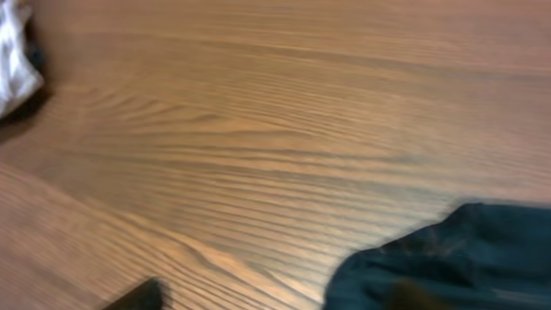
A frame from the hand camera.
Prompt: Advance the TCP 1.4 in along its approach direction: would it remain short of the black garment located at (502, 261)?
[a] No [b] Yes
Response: [b]

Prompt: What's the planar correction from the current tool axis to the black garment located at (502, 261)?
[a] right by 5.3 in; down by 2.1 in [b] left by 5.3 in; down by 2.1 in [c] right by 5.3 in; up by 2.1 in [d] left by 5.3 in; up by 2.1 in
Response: [a]

